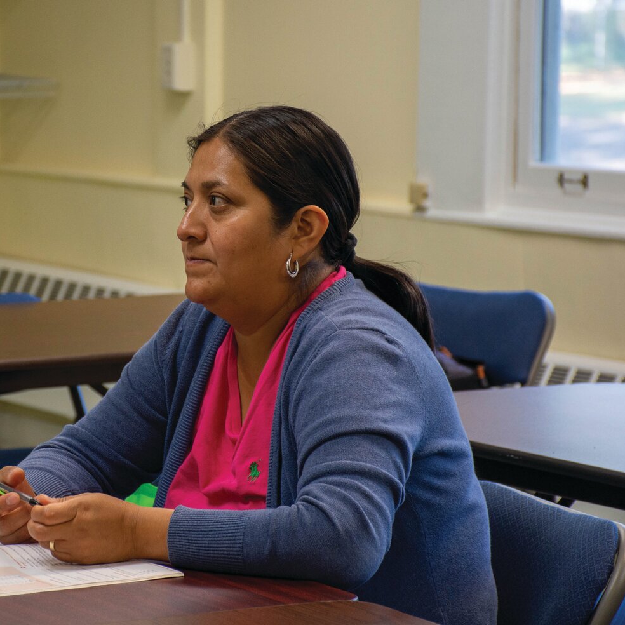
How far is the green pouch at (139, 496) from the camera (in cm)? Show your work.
Endpoints: (124, 499), (155, 499)
Real size ≈ 3.7 cm
Size in pixels = 155 - 124 = 31 px
Focal length ≈ 3020 px
Depth = focal length * real size / size in pixels = 3020 * 3.7 / 31 = 360.5 cm
